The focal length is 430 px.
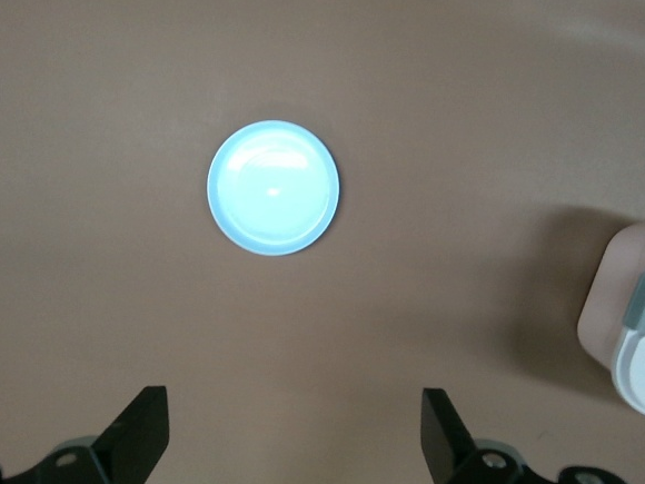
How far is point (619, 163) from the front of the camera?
1.926 ft

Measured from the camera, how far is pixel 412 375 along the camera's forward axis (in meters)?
0.637

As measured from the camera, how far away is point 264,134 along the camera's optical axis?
0.601m

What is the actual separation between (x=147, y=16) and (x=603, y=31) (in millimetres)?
619

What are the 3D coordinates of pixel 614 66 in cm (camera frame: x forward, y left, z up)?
(57.4, -38.9, 23.4)

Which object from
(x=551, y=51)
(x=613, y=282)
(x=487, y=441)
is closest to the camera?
(x=613, y=282)

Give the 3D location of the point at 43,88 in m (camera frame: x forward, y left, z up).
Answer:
(0.625, 0.406, 0.223)

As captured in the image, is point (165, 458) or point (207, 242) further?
point (165, 458)

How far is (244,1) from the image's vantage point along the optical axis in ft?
1.952

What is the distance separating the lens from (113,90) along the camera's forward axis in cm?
61.9

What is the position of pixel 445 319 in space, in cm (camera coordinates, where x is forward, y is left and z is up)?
(62.5, -17.9, -11.3)

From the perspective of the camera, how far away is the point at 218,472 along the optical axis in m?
0.673

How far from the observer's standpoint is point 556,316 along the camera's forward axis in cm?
61.4

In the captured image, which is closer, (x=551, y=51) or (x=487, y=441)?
(x=551, y=51)

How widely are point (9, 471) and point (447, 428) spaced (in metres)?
0.860

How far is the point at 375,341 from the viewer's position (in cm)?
63.5

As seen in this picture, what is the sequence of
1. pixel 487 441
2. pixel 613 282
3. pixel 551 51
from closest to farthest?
1. pixel 613 282
2. pixel 551 51
3. pixel 487 441

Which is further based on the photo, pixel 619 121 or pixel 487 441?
pixel 487 441

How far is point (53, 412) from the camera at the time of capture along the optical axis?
0.680 meters

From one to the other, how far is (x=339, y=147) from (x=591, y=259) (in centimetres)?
38.8

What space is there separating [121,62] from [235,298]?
37.5cm

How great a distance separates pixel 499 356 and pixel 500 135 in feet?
1.038

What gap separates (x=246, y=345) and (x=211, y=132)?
0.316m
